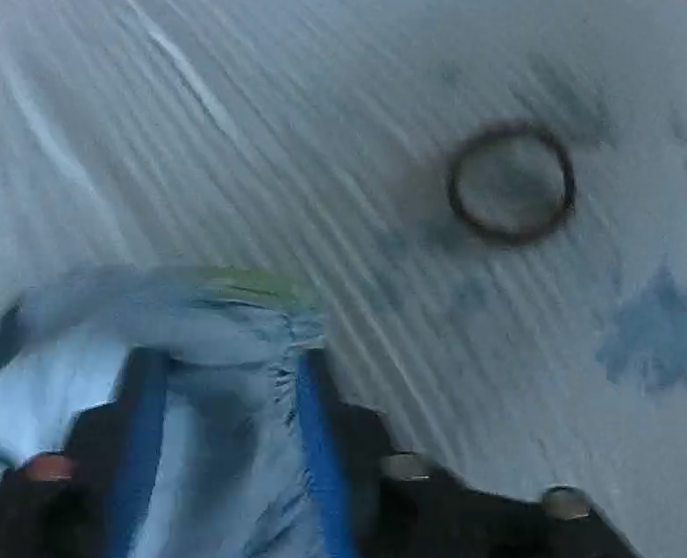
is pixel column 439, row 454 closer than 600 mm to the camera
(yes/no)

Yes

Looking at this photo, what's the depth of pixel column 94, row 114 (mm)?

About 258 mm

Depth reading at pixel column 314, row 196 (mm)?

About 245 mm

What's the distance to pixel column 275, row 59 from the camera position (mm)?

About 259 mm

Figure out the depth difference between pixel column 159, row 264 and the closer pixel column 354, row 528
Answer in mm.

About 164 mm

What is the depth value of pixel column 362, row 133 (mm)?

About 249 mm

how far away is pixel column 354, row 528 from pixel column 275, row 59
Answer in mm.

About 238 mm

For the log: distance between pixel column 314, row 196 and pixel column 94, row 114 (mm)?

About 131 mm

